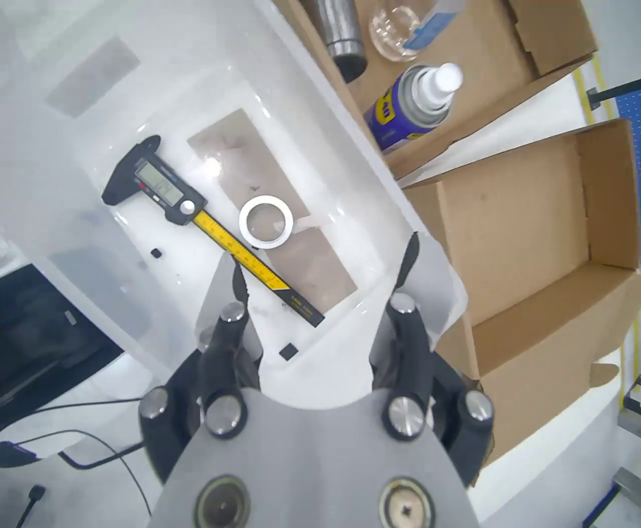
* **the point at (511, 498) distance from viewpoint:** 404 mm
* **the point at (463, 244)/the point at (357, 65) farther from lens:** the point at (463, 244)
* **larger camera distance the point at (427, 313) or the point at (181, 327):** the point at (181, 327)
